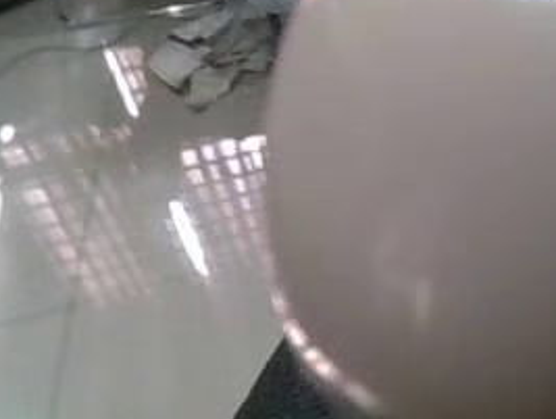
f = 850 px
Q: Of pixel 250,417 and pixel 92,272, which is a longer way from the camera?
A: pixel 92,272
Q: Tell me which of pixel 521,238 and pixel 90,226 is more distant from the lens.
A: pixel 90,226
Q: Checking: how far is pixel 425,370 from my camera right now? No need to be exact.
A: approximately 6 centimetres
Q: What's the distance from my viewpoint to pixel 527,340? No need to be exact.
A: approximately 5 centimetres
Q: Say the depth of pixel 377,94. No need to be exact.
A: approximately 6 centimetres
Q: Tell me how far it is between pixel 377,94 and pixel 527,340. No need to be exact.
A: approximately 2 centimetres
